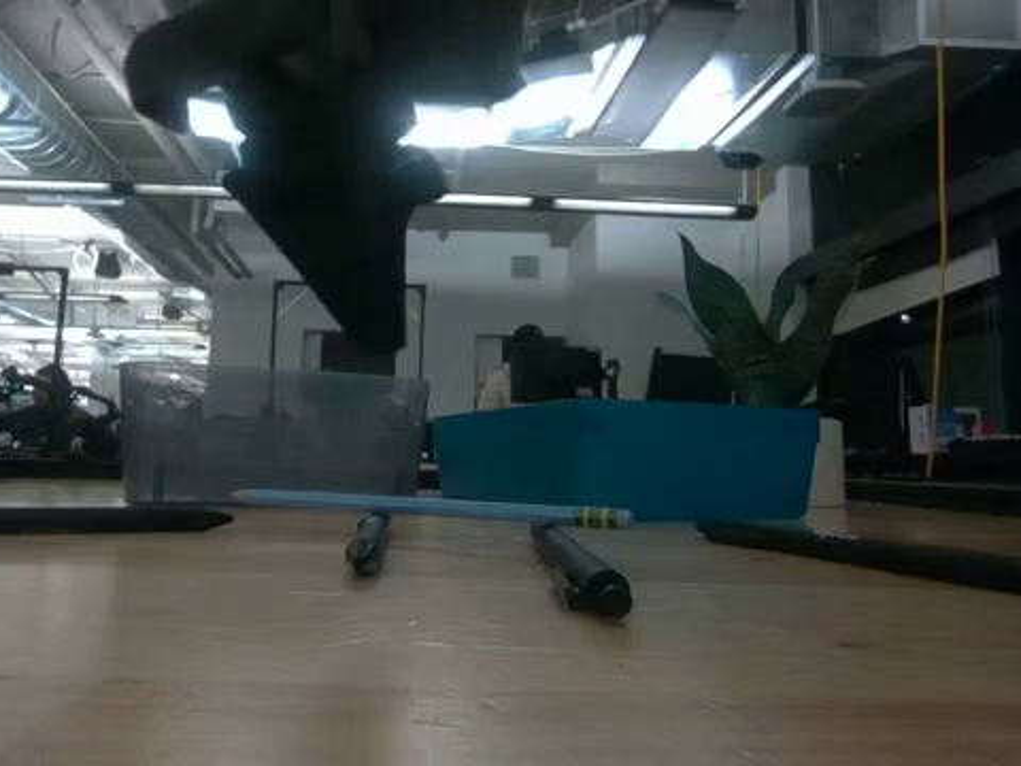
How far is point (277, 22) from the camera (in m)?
0.180
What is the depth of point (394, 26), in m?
0.244
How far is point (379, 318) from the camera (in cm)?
25.5
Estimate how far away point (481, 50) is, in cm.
23.7
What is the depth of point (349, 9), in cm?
24.3
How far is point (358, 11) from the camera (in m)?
0.243
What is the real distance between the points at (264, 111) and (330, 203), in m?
0.038
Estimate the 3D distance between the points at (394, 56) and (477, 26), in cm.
3.3
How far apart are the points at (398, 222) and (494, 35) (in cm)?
8.0
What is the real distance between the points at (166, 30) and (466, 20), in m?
0.103
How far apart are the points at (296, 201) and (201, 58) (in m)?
0.070
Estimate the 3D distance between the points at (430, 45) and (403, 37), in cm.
1.1
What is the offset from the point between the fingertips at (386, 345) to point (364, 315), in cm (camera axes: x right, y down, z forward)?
-0.7, -1.0, -1.5
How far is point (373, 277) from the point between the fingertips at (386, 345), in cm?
3.1
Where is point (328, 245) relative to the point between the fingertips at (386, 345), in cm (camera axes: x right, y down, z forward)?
-2.0, -3.5, -1.9
